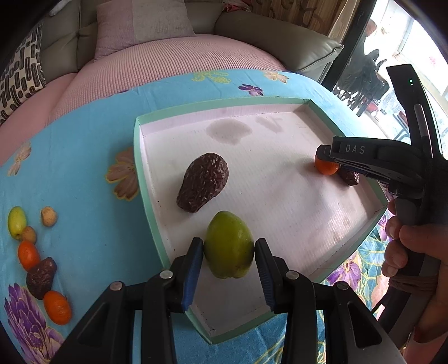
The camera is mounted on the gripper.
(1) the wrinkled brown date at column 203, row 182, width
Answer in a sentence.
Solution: A grasp on the wrinkled brown date at column 203, row 182 requires a jaw opening of about 3.5cm.
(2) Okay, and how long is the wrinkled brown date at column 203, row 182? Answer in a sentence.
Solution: Physically, the wrinkled brown date at column 203, row 182 is about 5.6cm in length.
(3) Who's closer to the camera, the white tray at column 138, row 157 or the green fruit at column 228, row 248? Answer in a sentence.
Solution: Of the white tray at column 138, row 157 and the green fruit at column 228, row 248, the shallower in depth is the green fruit.
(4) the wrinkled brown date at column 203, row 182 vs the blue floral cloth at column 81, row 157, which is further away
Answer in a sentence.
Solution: Between the wrinkled brown date at column 203, row 182 and the blue floral cloth at column 81, row 157, the one lying at greater depth is the blue floral cloth.
